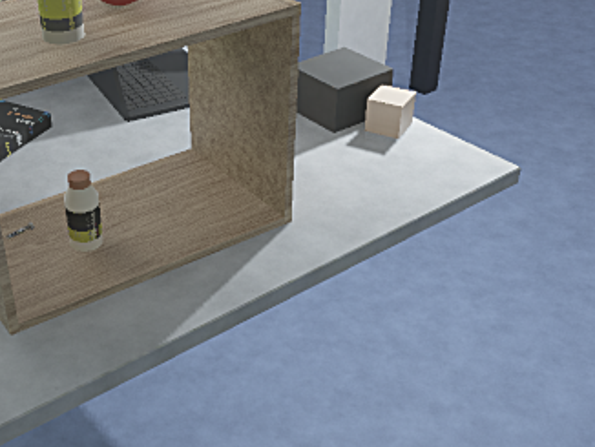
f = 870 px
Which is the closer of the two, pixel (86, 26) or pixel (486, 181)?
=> pixel (86, 26)
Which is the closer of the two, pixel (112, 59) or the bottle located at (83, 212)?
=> pixel (112, 59)
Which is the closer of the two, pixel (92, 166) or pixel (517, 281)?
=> pixel (92, 166)
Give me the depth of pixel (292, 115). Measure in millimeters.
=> ~1150 millimeters
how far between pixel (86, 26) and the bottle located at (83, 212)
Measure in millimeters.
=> ~246 millimeters
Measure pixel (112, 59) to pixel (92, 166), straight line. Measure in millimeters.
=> ~449 millimeters
